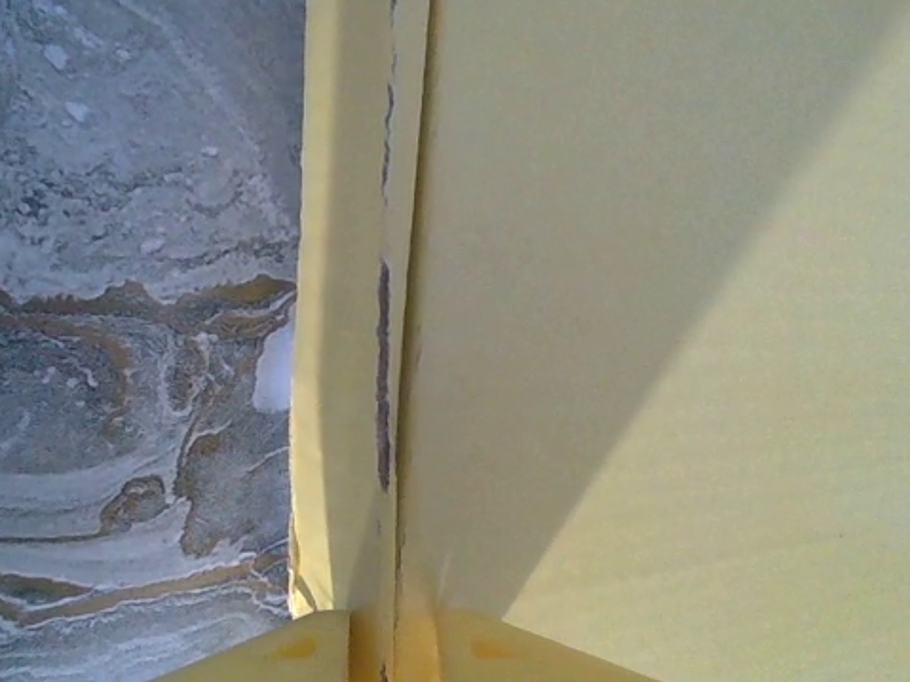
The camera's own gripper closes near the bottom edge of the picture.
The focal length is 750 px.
The cardboard near column 679, row 388 — how far ahead of the fingertips along the approach axis in centimeters? 3.8
Say the move that gets the fingers lined up with the cardboard near column 679, row 388. Measure in centimeters. Count left and up as positive. (-4.7, 1.8)
